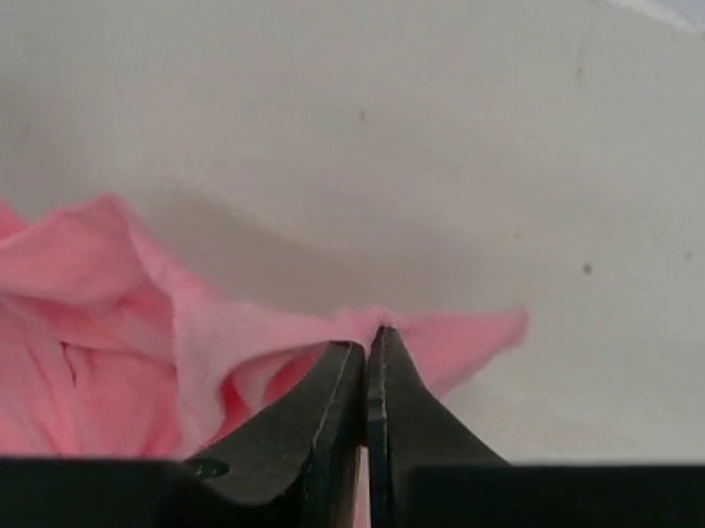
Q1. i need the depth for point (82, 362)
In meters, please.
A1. 0.459 m

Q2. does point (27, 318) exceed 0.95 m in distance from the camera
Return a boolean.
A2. false

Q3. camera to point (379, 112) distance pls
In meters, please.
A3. 0.541 m

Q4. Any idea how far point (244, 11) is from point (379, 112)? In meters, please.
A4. 0.149 m

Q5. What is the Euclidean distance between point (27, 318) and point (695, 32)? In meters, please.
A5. 0.538 m

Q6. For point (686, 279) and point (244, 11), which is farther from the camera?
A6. point (244, 11)

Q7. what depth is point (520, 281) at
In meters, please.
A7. 0.489 m

